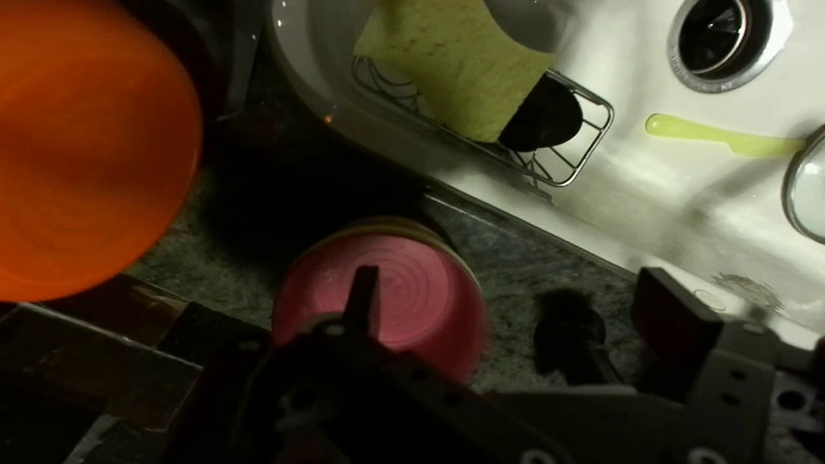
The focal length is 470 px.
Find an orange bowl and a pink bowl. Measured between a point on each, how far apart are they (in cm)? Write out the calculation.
Orange bowl: pixel (101, 124), depth ≈ 14.9 cm
Pink bowl: pixel (434, 313), depth ≈ 31.1 cm
Difference in the image plane ≈ 14.1 cm
Depth difference = 31.1 - 14.9 = 16.2 cm
Distance = √(difference in the image plane² + depth difference²) = √(14.1² + 16.2²) = 21.5 cm
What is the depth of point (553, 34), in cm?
45.5
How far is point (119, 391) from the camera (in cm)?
24.5
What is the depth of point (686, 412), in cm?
7.9
